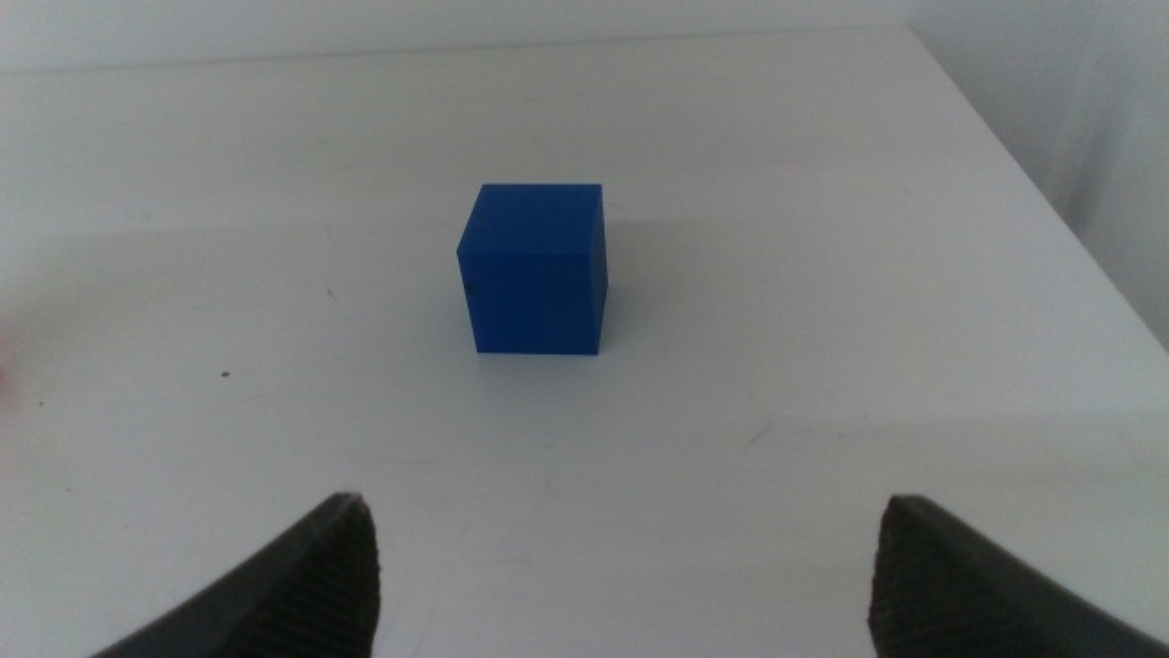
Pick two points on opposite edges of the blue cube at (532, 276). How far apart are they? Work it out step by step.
Physical size ≈ 6.9 cm
Endpoints: (532, 185), (532, 351)
Apparent size = 351 - 185 = 166 px
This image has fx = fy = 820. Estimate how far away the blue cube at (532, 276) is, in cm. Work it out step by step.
Depth = focal length × physical size / apparent size = 820 × 6.9 / 166 = 34.1 cm
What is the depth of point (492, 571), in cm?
25.8
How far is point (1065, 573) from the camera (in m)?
0.242
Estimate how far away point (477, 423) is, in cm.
30.9
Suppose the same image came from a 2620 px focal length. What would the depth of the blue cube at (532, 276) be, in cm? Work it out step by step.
Depth = focal length × physical size / apparent size = 2620 × 6.9 / 166 = 108.9 cm
